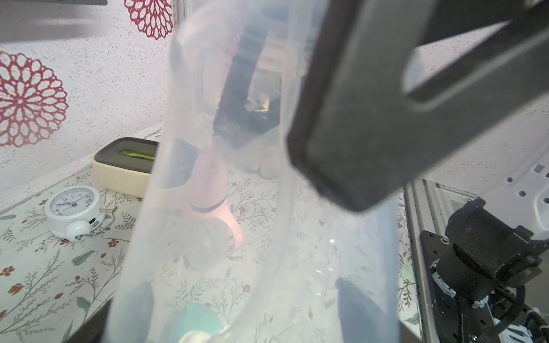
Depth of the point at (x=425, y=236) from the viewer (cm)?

48.4 centimeters

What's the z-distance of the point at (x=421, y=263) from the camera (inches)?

17.5 inches

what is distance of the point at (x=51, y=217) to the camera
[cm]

33.0 centimeters

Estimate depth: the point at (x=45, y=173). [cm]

44.6 centimeters

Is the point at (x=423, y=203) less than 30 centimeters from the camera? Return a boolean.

false

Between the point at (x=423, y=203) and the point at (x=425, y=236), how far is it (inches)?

4.7 inches

